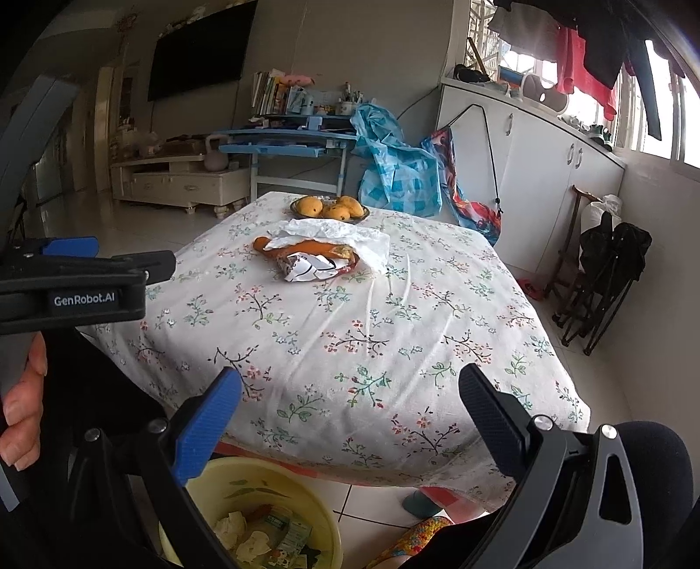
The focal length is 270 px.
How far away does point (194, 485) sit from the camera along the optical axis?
23.6 cm

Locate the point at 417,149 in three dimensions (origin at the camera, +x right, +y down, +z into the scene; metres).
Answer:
(0.326, -0.697, 1.145)

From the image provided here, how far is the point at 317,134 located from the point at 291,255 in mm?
1031

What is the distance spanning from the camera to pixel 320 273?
0.970ft

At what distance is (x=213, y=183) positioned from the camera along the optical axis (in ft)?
4.70

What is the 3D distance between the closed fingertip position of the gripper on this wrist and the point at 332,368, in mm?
82

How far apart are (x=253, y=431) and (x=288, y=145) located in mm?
1202

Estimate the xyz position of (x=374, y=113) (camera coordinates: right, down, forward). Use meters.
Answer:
(0.134, -0.991, 1.235)

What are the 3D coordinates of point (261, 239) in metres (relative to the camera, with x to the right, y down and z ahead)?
(-0.122, -0.075, 0.353)

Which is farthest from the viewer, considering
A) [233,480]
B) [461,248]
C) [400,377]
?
[461,248]

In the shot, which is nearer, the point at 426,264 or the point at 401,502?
the point at 426,264

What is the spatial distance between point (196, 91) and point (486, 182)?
7.400ft

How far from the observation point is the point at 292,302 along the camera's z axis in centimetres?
27.6

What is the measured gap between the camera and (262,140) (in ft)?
3.83

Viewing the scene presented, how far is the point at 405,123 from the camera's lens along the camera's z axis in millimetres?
1323

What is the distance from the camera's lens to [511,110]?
3.063 ft

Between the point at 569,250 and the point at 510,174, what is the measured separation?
556mm

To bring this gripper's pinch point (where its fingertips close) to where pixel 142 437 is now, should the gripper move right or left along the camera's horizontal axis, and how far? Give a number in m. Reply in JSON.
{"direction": "left", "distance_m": 0.062}

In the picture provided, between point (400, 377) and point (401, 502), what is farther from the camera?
point (401, 502)

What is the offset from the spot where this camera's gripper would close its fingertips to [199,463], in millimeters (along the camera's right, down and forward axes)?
(-48, 17, -67)

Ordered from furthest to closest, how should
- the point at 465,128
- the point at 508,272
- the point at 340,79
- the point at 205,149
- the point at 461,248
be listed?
1. the point at 205,149
2. the point at 340,79
3. the point at 465,128
4. the point at 461,248
5. the point at 508,272

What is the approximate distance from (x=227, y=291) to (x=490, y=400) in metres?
0.27

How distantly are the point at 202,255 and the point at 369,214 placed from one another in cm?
31.8

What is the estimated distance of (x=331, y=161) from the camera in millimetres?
1503

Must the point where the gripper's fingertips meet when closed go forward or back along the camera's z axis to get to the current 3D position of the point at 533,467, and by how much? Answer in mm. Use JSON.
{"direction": "back", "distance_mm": 86}

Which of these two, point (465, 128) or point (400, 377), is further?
point (465, 128)

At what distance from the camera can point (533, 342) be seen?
0.842ft
